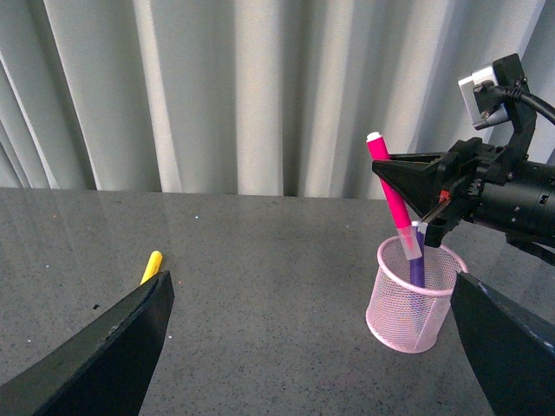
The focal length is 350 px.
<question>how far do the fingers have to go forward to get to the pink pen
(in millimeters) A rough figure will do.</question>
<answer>204 millimeters</answer>
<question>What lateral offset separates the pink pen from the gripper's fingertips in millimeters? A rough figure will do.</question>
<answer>73 millimeters right</answer>
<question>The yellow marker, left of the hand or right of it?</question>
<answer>left</answer>
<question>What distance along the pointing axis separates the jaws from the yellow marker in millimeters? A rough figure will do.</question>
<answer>294 millimeters</answer>
